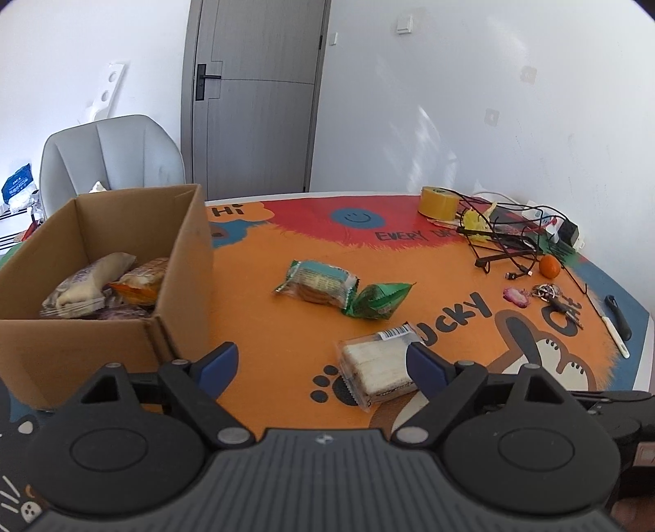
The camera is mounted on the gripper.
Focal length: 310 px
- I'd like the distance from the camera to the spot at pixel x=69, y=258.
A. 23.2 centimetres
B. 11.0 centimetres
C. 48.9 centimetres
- A
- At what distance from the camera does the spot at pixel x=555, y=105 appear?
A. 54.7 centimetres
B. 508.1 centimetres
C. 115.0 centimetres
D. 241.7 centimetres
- A
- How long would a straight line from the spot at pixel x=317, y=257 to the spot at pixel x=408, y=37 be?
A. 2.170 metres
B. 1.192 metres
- B
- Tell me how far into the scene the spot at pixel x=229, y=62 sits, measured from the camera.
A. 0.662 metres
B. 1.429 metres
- B
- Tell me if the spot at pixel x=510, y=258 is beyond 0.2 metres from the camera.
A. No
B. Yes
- B
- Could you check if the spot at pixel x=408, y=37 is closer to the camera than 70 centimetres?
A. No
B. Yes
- A
